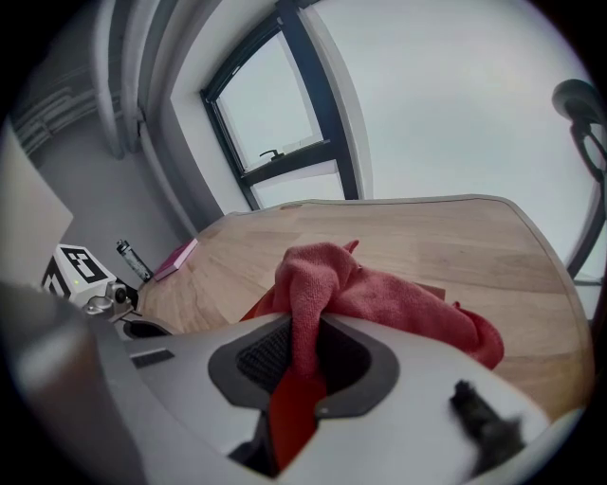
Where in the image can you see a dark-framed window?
(285, 123)

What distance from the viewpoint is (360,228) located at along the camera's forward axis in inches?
10.86

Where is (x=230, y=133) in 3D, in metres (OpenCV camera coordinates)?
(-0.615, -0.895, 0.939)

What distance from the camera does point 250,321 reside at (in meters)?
0.09

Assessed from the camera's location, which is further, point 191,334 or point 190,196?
point 190,196

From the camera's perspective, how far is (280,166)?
2.950ft

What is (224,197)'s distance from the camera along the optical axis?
1.07 m

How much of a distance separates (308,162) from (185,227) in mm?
1528

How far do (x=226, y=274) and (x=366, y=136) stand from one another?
81.8 centimetres

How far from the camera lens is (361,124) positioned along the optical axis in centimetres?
55.5

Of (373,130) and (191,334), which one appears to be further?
(373,130)

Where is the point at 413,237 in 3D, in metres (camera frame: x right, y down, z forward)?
(0.180, -0.006, 0.204)

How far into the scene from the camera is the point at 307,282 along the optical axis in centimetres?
10.4

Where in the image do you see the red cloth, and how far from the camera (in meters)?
(379, 294), 0.104 meters

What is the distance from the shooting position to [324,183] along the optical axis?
85.6 cm

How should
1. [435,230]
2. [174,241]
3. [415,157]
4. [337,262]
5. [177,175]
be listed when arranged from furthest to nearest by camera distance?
1. [174,241]
2. [177,175]
3. [415,157]
4. [435,230]
5. [337,262]

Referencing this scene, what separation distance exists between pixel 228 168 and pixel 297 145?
650 millimetres

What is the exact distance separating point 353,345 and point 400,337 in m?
0.03

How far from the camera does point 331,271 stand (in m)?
0.11
